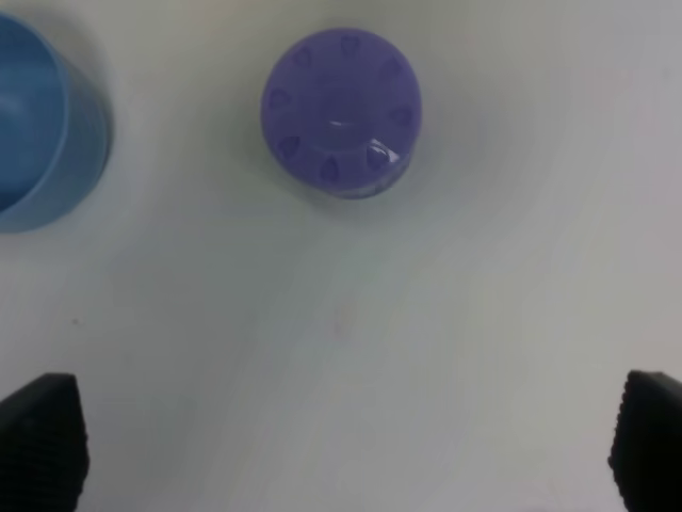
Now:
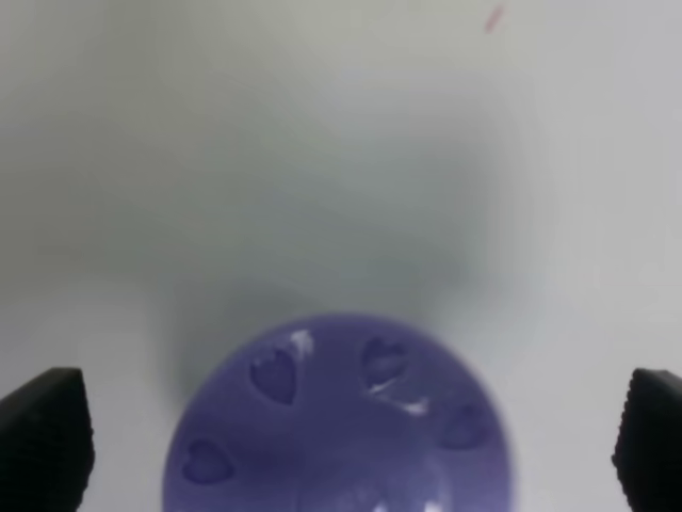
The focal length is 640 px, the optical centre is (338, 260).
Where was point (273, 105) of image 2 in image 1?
[586, 268]
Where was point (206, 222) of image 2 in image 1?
[539, 320]
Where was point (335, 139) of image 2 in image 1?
[617, 292]
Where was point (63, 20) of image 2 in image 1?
[488, 210]
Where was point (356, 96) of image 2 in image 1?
[633, 272]
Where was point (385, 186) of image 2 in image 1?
[640, 321]
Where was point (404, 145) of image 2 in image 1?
[655, 302]
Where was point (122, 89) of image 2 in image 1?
[510, 247]
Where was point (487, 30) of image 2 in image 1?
out of view
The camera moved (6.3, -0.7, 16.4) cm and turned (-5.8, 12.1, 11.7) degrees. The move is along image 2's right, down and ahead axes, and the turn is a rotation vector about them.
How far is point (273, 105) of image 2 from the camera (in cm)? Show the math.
Same point in image 1: (586, 268)
Lens distortion: small
Corrected for the turn = (586, 268) rotated by (5.8, -12.1, -11.7) degrees = (433, 170)
Shift in x = 433 - 273 = 160 px
Pixels from centre = 433 - 338 = 95 px
Depth = (focal length * move right - pixels from centre * move ahead) / shift = (640 * 6.3 - 95 * 16.4) / 160 = (4032 - 1558) / 160 = 2474 / 160 = 15.5 cm
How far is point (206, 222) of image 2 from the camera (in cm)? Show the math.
Same point in image 1: (539, 320)
Lens distortion: small
Corrected for the turn = (539, 320) rotated by (5.8, -12.1, -11.7) degrees = (399, 227)
Shift in x = 399 - 206 = 193 px
Pixels from centre = 399 - 338 = 61 px
Depth = (focal length * move right - pixels from centre * move ahead) / shift = (640 * 6.3 - 61 * 16.4) / 193 = (4032 - 1000.4) / 193 = 3031.6 / 193 = 15.7 cm
